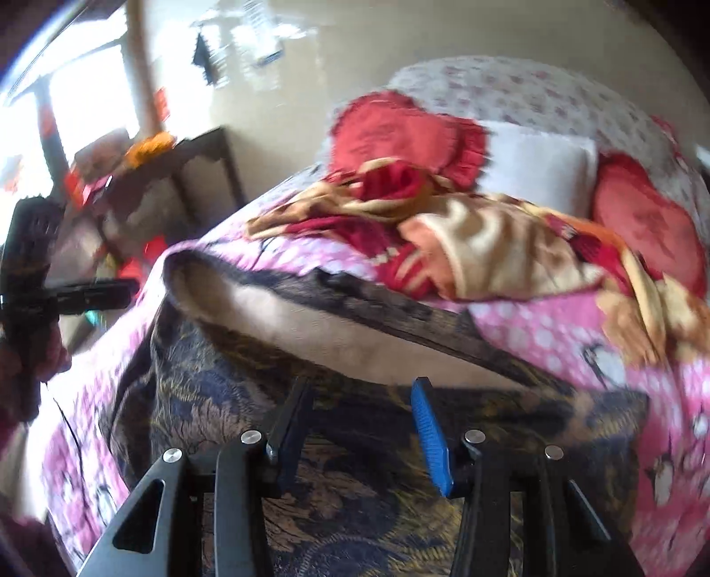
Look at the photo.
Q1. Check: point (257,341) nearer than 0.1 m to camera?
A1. No.

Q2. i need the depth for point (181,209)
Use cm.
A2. 183.7

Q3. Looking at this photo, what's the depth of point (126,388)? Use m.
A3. 0.208

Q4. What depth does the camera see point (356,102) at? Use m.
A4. 0.643

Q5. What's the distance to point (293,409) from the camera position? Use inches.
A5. 3.5

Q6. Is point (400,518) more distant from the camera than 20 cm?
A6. No.

